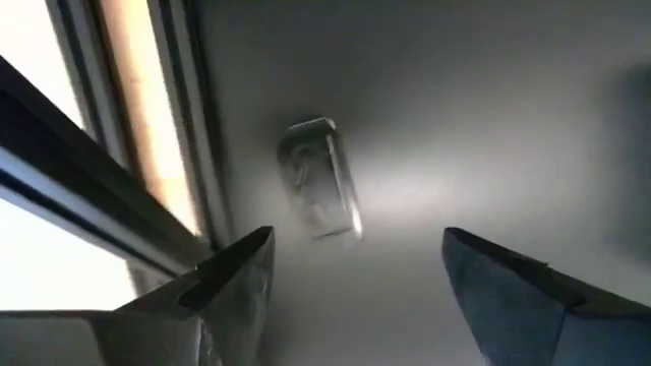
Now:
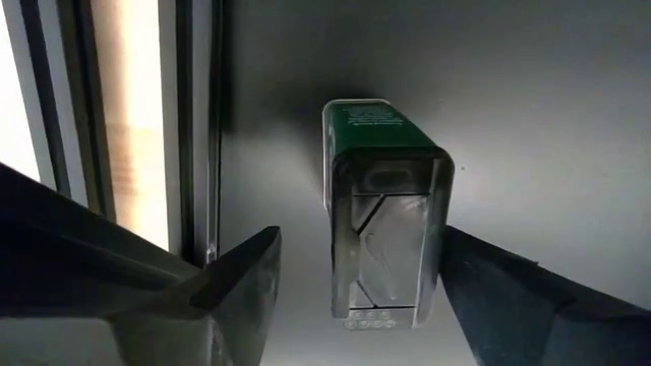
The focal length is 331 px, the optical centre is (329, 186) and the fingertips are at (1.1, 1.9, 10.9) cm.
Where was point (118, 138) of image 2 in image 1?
[157, 190]
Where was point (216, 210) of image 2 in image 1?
[228, 221]
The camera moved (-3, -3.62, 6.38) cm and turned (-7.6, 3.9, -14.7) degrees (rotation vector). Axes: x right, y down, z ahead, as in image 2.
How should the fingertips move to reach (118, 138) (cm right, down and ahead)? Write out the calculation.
In image 1: (157, 190)
Lens distortion: small
Corrected for the turn = (157, 190) rotated by (7.6, -3.9, 14.7) degrees = (135, 96)
Disparity in y = 96 - 138 = -42 px
Pixels from centre = 96 - 186 = -90 px
Depth = (focal length * move down - pixels from centre * move ahead) / disparity = (331 * (-3.62) - (-90) * 6.38) / (-42) = (-1198.22 - (-574.2)) / (-42) = -624.02 / (-42) = 14.9 cm
Right of the camera = (x - centre x) * depth / focal length = (118 - 329) * 14.9 / 331 = -9.5 cm
Down from the camera = (y - centre y) * depth / focal length = (138 - 186) * 14.9 / 331 = -2.2 cm
Offset = (right, down, depth) - fingertips = (-9.5, -2.2, 14.9) - (1.1, 1.9, 10.9) = (-10.6, -4.1, 4.0) cm
Would closing now pinch that exact spot? no
